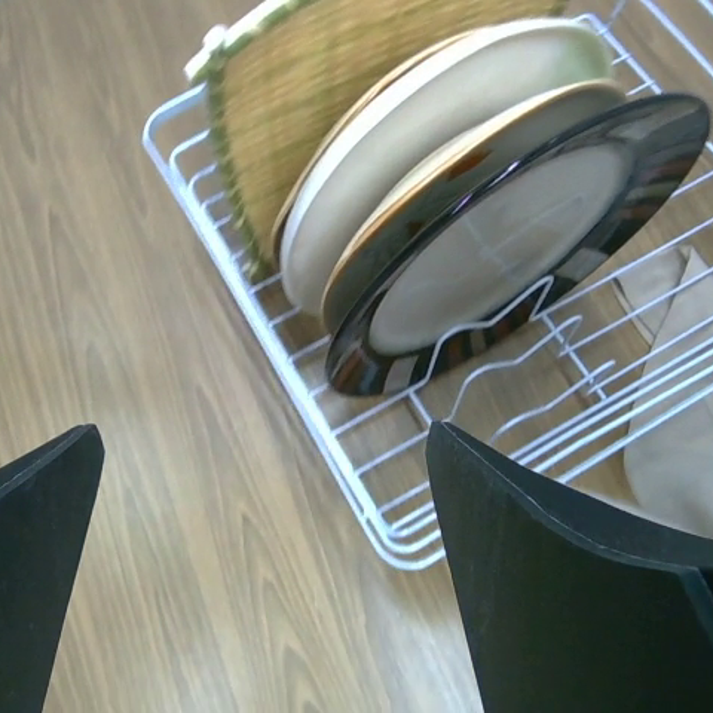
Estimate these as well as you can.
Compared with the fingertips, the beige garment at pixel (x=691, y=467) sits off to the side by 10.5 inches to the right.
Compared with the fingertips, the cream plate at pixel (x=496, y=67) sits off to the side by 3.9 inches to the right.
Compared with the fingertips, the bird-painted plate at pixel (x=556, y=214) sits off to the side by 5.9 inches to the right.
